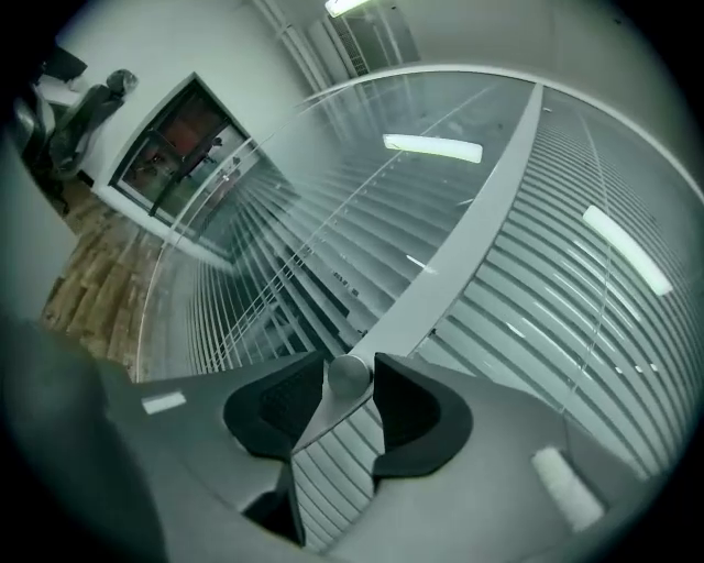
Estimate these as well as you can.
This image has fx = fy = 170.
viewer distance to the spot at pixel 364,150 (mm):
289
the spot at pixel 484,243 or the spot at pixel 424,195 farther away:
spot at pixel 424,195
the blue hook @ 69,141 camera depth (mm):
no blue hook in this image
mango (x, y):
not in frame
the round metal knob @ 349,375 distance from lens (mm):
100
